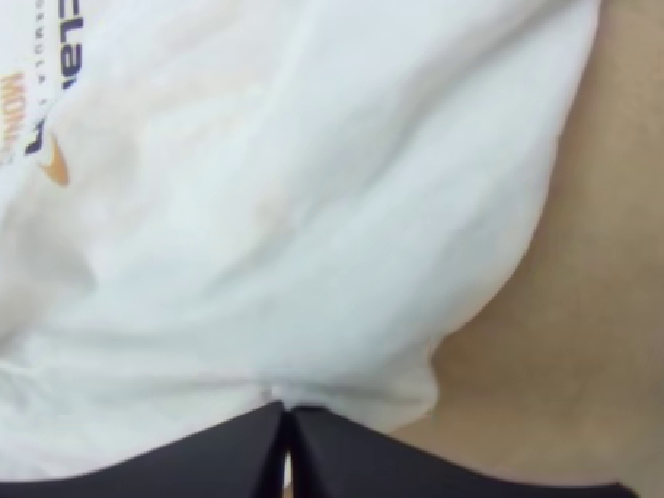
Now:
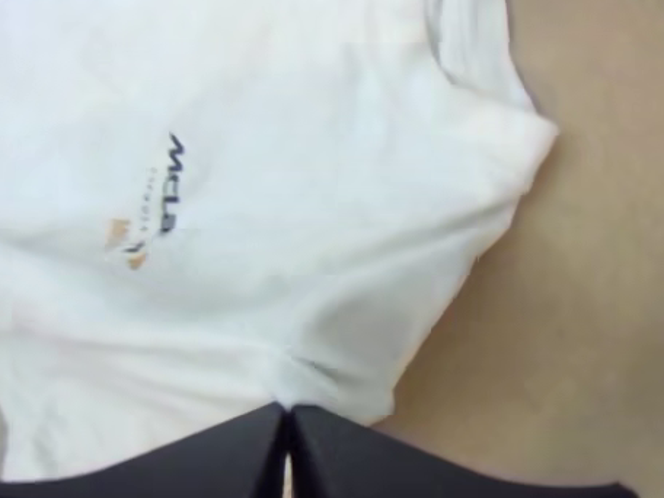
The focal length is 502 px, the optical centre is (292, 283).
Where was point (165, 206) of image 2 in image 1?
[64, 35]
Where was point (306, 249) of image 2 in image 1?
[285, 44]
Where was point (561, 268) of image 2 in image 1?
out of view
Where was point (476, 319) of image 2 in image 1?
[582, 149]
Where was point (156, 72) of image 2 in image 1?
out of view
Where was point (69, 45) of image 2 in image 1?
out of view
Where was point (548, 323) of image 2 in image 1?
out of view
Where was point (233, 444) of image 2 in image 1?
on the gripper
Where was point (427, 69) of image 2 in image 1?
out of view
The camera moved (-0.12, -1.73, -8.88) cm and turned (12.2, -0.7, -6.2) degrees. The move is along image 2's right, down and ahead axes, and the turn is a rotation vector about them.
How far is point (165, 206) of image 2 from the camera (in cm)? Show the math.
Same point in image 1: (64, 35)
Lens distortion: too large to triangulate
Estimated depth ~ 22.8 cm
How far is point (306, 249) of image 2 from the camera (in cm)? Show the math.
Same point in image 1: (285, 44)
Lens distortion: too large to triangulate
Estimated depth ~ 20.3 cm
